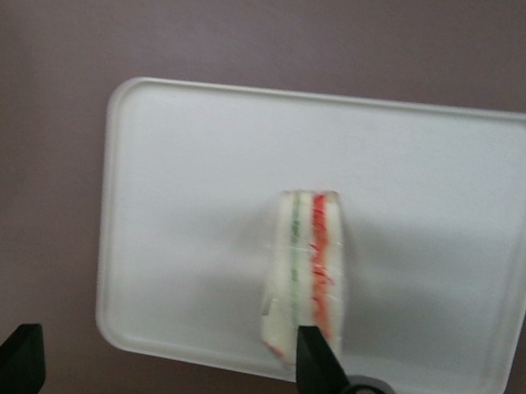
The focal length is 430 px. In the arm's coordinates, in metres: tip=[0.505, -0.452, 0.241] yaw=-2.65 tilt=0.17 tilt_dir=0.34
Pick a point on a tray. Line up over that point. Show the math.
Tray: at (182, 199)
Going straight down, the gripper lands at: (234, 213)
Offset right in the picture: about -0.048 m
Offset up in the picture: about 0.012 m
Picture right, in the arm's axes = (cos(yaw), sin(yaw)) = (cos(-2.65), sin(-2.65)) = (-0.882, -0.472)
Picture up, in the arm's axes = (-sin(yaw), cos(yaw)) = (0.472, -0.882)
Move = offset right * picture right + offset up * picture up = -0.048 * (-0.882, -0.472) + 0.012 * (0.472, -0.882) = (0.048, 0.012) m
New position = tip + move = (0.505, -0.452) + (0.048, 0.012) = (0.553, -0.440) m
Distance to move = sqrt(0.048^2 + 0.012^2) = 0.049 m
Lined up already (within 0.02 m)? 0.049 >= 0.02, so no
